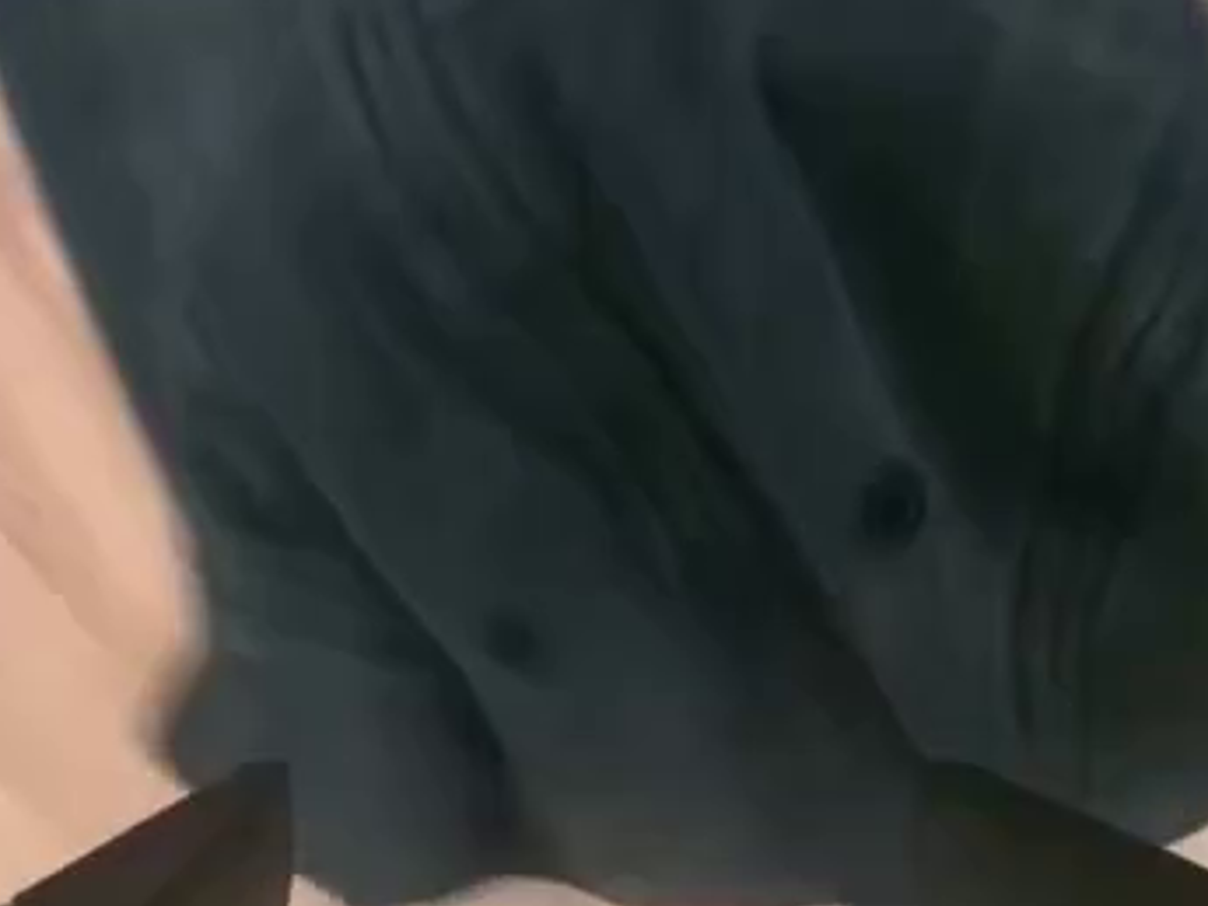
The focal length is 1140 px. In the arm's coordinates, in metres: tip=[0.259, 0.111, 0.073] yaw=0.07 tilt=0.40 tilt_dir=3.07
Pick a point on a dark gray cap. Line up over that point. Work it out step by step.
Dark gray cap: at (796, 435)
Where the gripper would land: (755, 605)
Error right in the picture ≈ 0.005 m
Error up in the picture ≈ 0.027 m
Picture right, in the arm's axes = (cos(yaw), sin(yaw)) = (cos(0.07), sin(0.07)) = (0.998, 0.070)
Picture up, in the arm's axes = (-sin(yaw), cos(yaw)) = (-0.070, 0.998)
Move = error right * picture right + error up * picture up = 0.005 * (0.998, 0.070) + 0.027 * (-0.070, 0.998) = (0.003, 0.027) m
Goal = tip + move = (0.259, 0.111) + (0.003, 0.027) = (0.262, 0.138) m
Distance to move = sqrt(0.003^2 + 0.027^2) = 0.027 m
Lined up already (within 0.02 m)? 0.027 >= 0.02, so no
